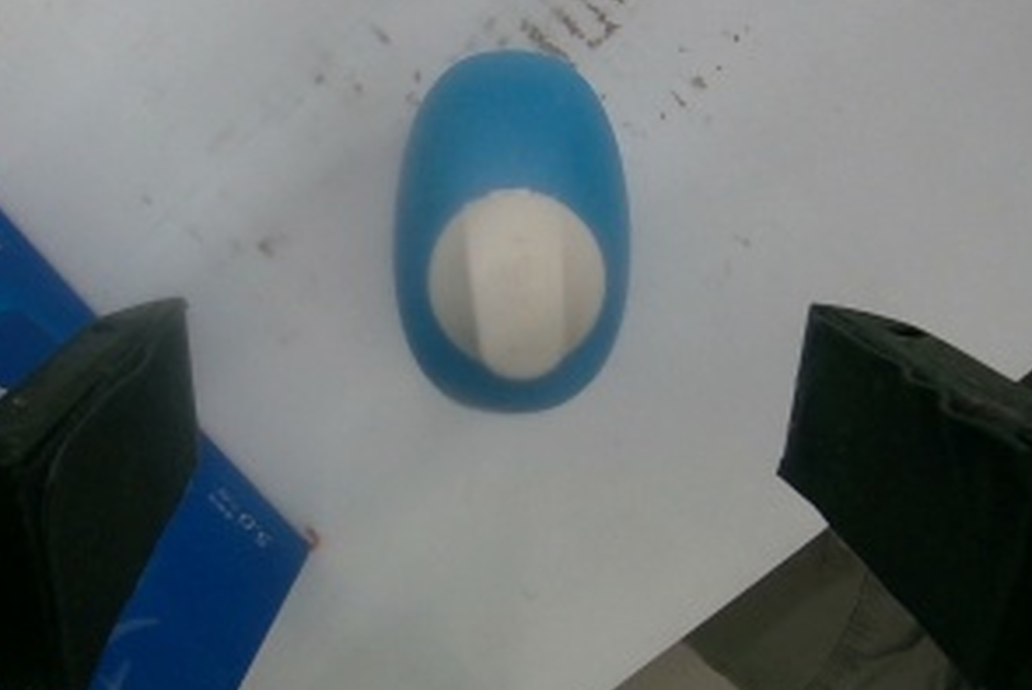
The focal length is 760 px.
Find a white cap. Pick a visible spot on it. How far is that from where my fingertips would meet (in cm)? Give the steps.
Where the fingertips would meet: at (478, 338), depth ≈ 11.4 cm
White cap: at (519, 260), depth ≈ 13.3 cm
Forward = object depth - fingertip depth = 13.3 - 11.4 = 1.9 cm
Right of the fingertips ≈ 0.9 cm
Down from the fingertips ≈ -1.2 cm
Total distance = sqrt(forward^2 + right^2 + down^2) = sqrt(1.9^2 + 0.9^2 + (-1.2)^2) = 2.4 cm
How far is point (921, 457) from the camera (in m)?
0.076
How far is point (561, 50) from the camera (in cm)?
31.6
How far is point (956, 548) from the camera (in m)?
0.072
